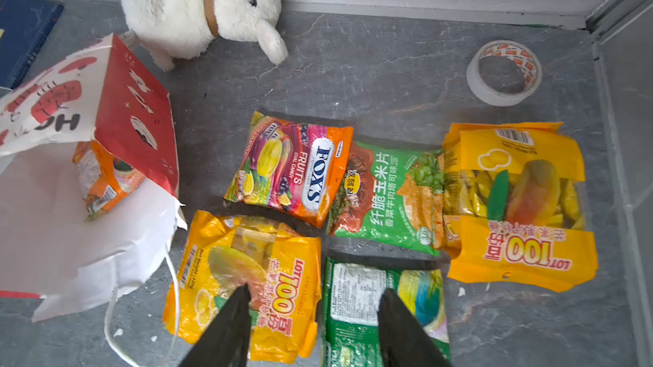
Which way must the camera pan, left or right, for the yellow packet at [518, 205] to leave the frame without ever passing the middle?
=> left
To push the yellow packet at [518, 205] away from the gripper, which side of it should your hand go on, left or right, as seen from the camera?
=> left
